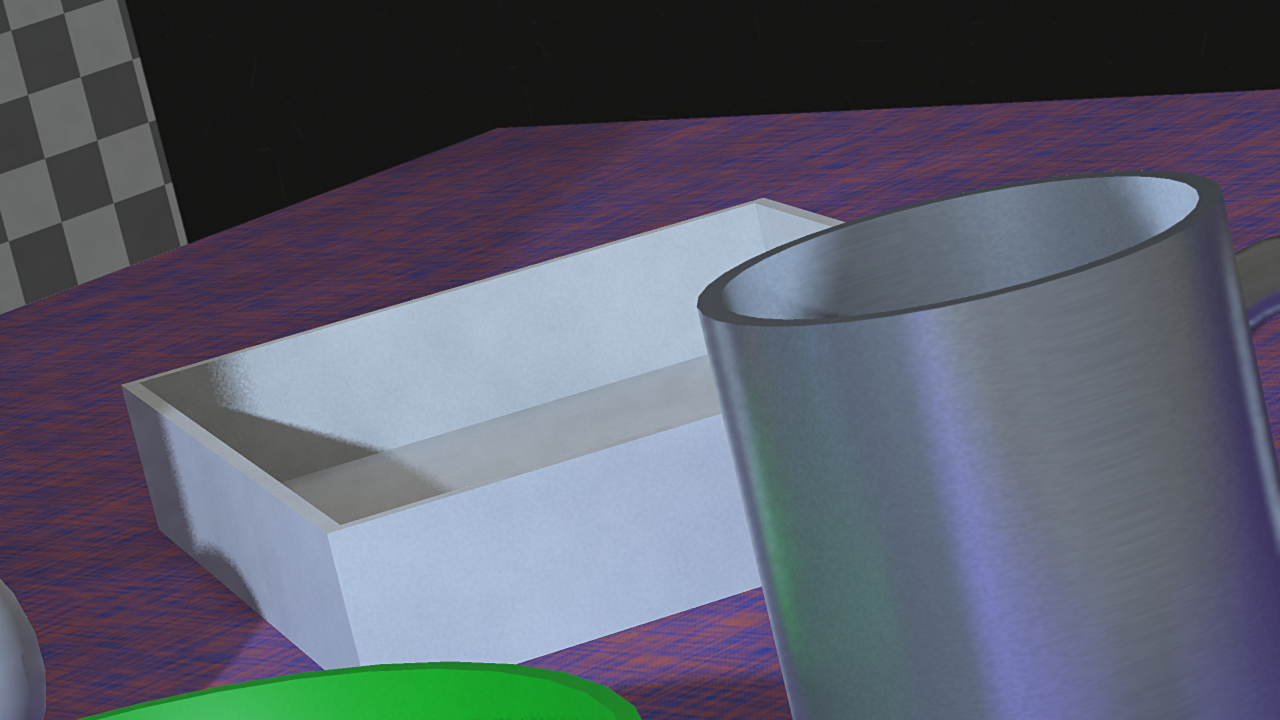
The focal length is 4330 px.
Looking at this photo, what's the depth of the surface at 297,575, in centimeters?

79.7

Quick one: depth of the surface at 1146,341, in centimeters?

52.8

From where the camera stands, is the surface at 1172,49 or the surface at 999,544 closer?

surface at 999,544

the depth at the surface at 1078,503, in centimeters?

52.7

